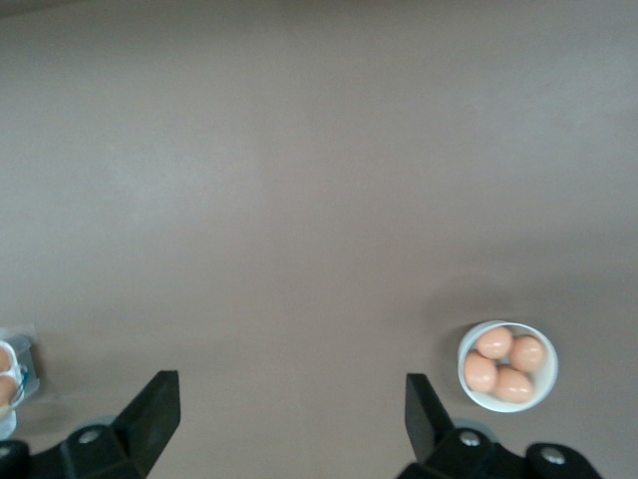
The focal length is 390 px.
[request] If a lidar swept both from the same distance, which of the tan-orange egg located at [514, 388] or the bowl located at [543, 378] would it hit with more beams?
[reply] the bowl
[request] In normalised coordinates running from -1 at the left edge to +1 at the right edge, is the bowl located at [543, 378]'s horizontal coordinate negative or positive?
[reply] positive
[request] Which side should I shove the tan-orange egg located at [514, 388] from, right or left, so it slides out of the frame across the closer side edge?
[reply] left
[request] If the robot grabbed at the view's centre and missed the bowl located at [543, 378], on which side of the bowl located at [543, 378] did that attempt land, right or left?
[reply] left
